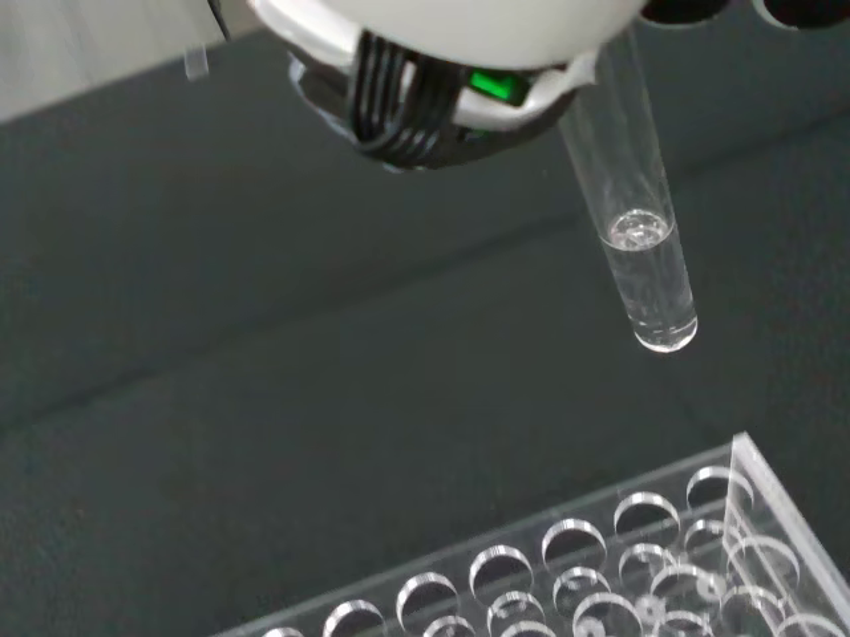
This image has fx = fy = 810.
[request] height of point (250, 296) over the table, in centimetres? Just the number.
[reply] 0.0
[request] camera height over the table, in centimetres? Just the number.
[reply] 30.9
